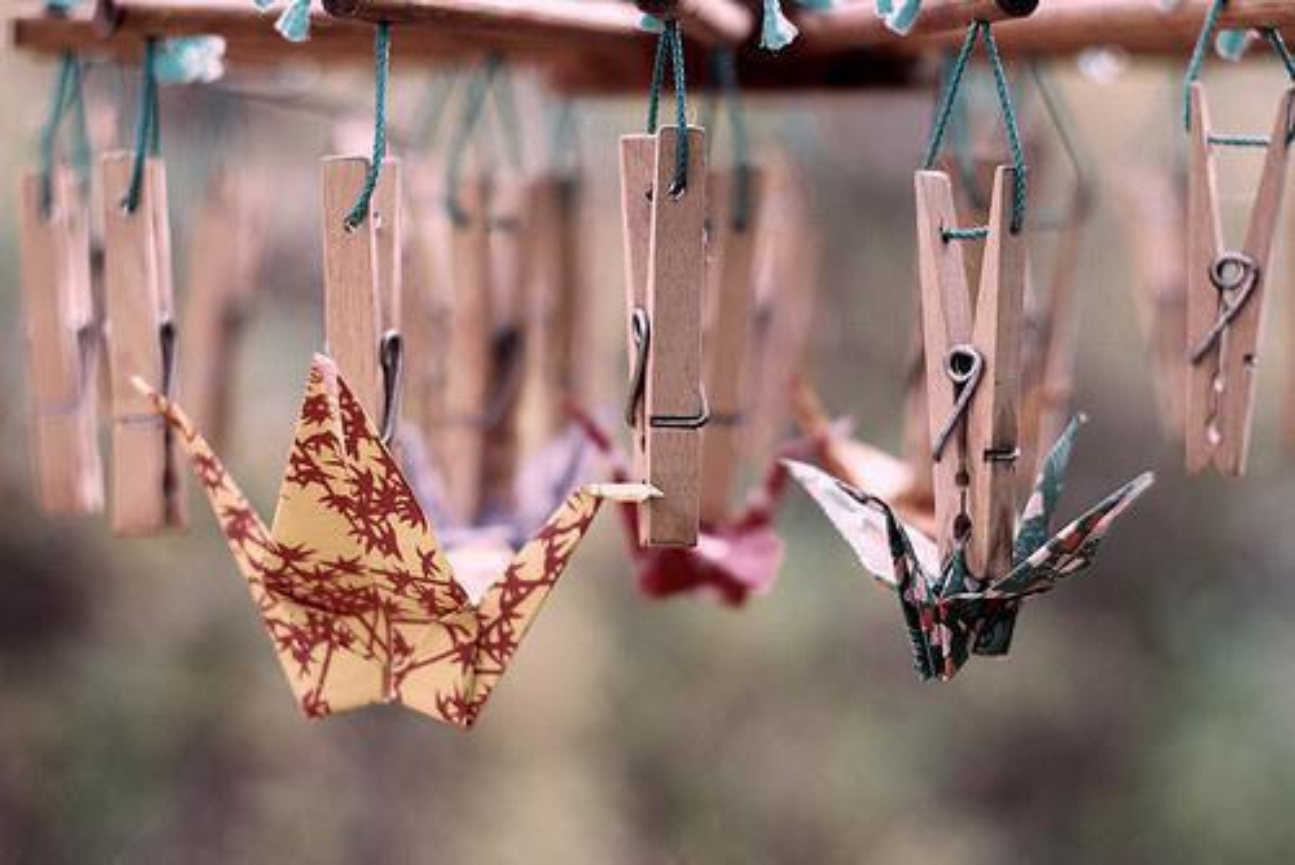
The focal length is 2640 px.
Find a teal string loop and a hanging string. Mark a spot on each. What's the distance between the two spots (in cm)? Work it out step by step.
Teal string loop: pixel (376, 128), depth ≈ 45.1 cm
Hanging string: pixel (1003, 107), depth ≈ 43.7 cm
Offset across the image ≈ 10.5 cm
Depth offset = 45.1 − 43.7 = 1.4 cm
Total distance = √(offset across the image² + depth offset²) = √(10.5² + 1.4²) = 10.6 cm
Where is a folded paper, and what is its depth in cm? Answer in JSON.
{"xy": [376, 568], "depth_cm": 46.0}
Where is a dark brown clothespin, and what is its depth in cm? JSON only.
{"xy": [664, 325], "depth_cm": 44.8}
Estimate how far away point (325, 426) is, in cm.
44.6
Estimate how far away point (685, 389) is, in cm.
45.1
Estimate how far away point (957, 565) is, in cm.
45.2
